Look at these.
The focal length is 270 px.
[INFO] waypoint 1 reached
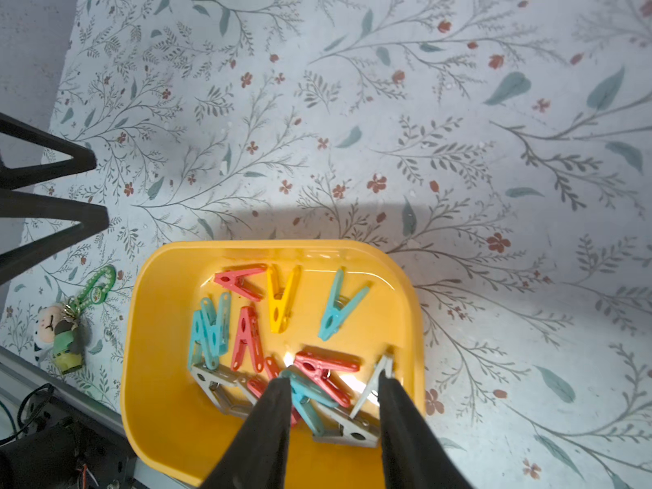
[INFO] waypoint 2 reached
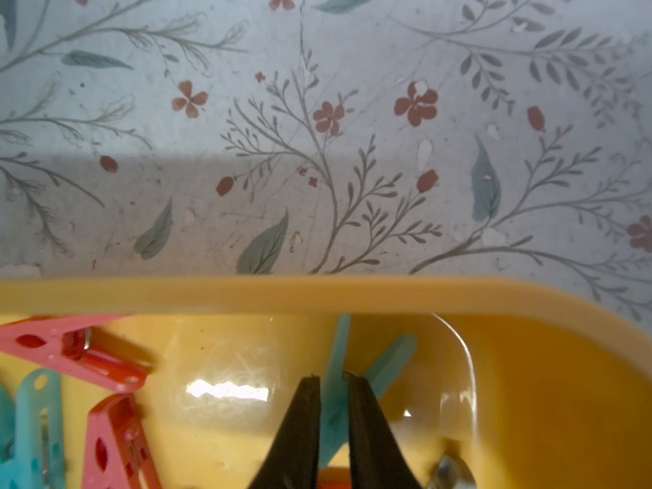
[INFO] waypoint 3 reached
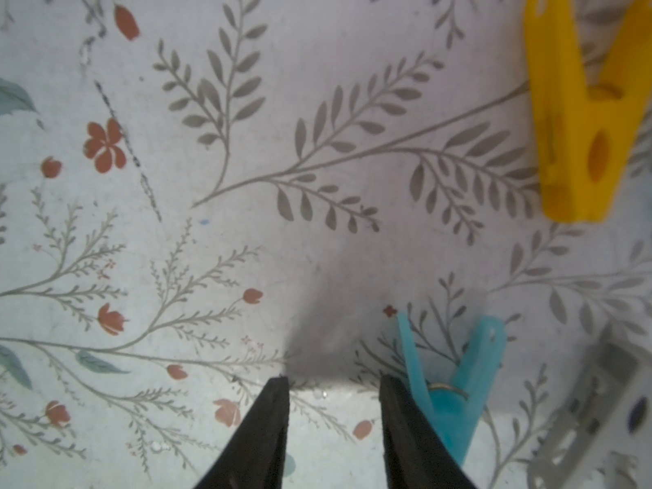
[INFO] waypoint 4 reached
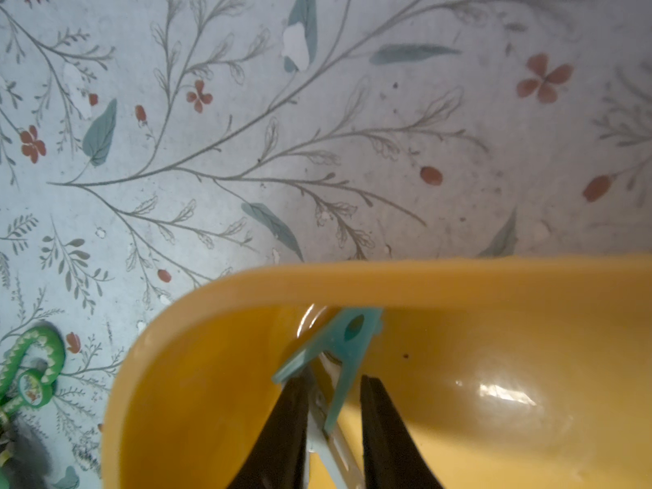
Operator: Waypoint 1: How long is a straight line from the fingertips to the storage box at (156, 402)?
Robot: I estimate 9.3 inches.
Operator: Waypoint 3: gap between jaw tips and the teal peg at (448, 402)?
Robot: Estimated at 1.5 inches.
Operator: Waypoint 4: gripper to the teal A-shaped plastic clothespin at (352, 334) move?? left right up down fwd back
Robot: Go 0.2 inches to the right, 0.6 inches up and 0.4 inches forward.
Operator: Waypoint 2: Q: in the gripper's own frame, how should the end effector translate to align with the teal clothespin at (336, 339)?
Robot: 0.0 inches to the right and 0.2 inches up should do it.
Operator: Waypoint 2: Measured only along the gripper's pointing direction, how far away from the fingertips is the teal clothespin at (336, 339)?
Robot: Looks like 0.8 inches.
